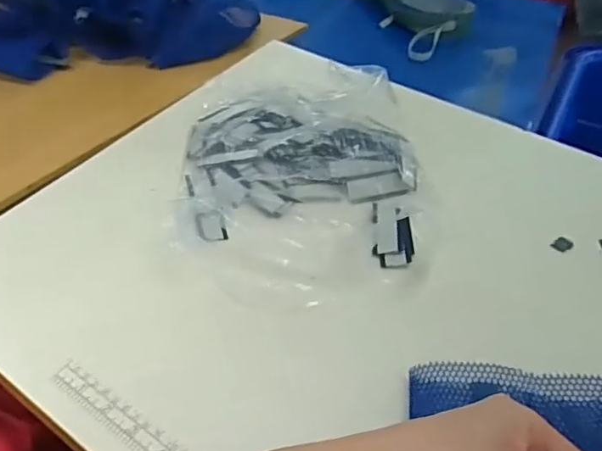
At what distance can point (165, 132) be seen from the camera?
58.9cm

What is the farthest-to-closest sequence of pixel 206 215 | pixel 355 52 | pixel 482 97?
pixel 355 52
pixel 482 97
pixel 206 215

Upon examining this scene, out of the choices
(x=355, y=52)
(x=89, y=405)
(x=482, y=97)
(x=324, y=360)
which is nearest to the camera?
(x=89, y=405)

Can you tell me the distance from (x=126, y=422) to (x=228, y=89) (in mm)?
389

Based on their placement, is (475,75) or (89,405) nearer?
(89,405)

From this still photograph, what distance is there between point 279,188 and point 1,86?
0.43 m

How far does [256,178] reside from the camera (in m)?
0.53

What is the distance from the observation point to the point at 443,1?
926 mm

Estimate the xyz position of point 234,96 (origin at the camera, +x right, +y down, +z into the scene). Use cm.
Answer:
(-7.4, -14.3, 61.3)

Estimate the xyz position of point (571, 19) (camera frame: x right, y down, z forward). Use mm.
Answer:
(921, -704, 1993)

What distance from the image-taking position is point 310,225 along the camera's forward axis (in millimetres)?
502

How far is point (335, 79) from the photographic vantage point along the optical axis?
1.941 ft

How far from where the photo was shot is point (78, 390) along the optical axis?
38.4 cm

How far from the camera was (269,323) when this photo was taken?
448 millimetres

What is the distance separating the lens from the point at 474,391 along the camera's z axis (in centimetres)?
38.4

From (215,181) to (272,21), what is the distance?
38.3 cm

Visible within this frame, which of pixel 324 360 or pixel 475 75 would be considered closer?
pixel 324 360

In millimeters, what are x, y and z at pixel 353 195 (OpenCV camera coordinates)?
(49, -28, 529)

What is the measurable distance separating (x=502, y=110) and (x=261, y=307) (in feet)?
1.61

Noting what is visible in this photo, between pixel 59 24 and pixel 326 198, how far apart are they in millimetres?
462

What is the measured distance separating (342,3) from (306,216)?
0.60 metres

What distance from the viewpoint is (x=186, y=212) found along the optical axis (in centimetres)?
50.6
